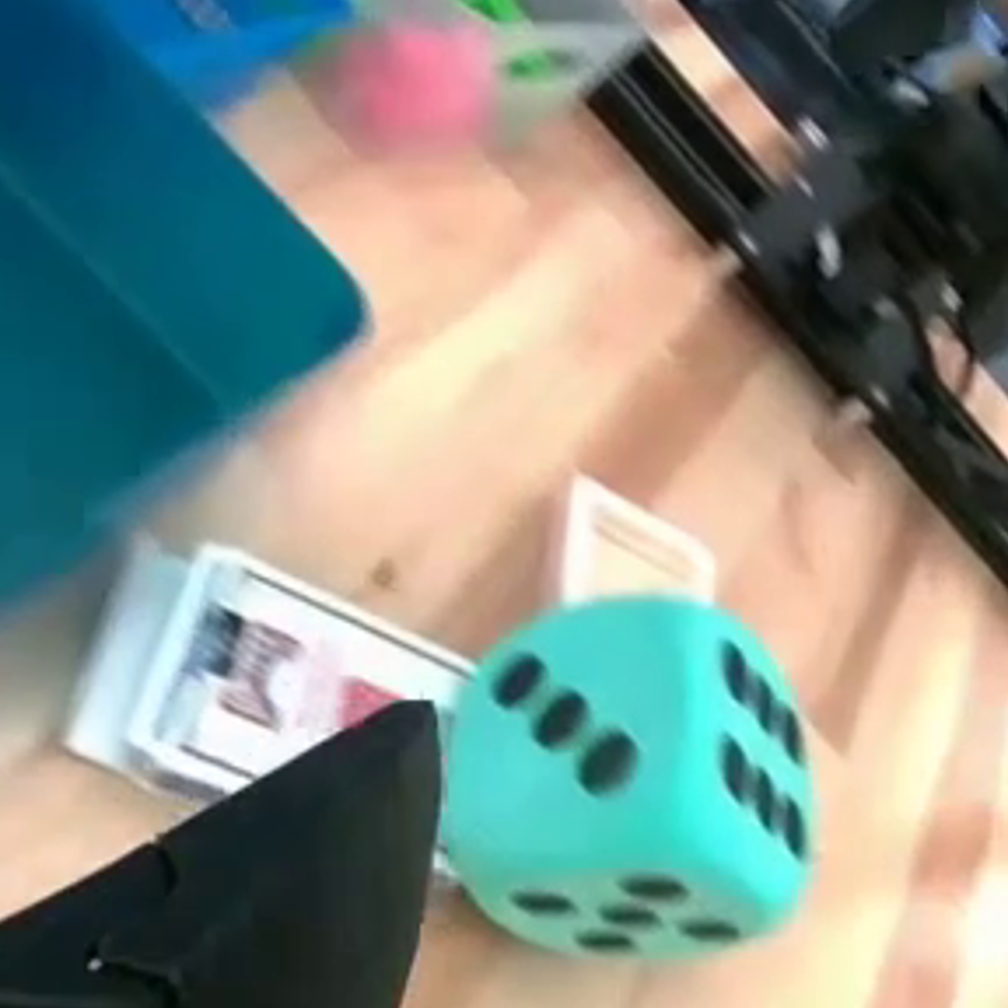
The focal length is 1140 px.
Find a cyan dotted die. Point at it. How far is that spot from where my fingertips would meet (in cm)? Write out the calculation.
Where the fingertips would meet: pixel (756, 754), depth ≈ 11.0 cm
Cyan dotted die: pixel (631, 792), depth ≈ 27.7 cm
Ahead = object depth - fingertip depth = 27.7 - 11.0 = 16.7 cm
Right of the fingertips ≈ -1.5 cm
Down from the fingertips ≈ 3.9 cm
Total distance = sqrt(ahead^2 + right^2 + down^2) = sqrt(16.7^2 + (-1.5)^2 + 3.9^2) = 17.2 cm
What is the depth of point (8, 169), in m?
0.34
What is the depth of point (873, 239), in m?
0.59
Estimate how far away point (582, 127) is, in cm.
58.0
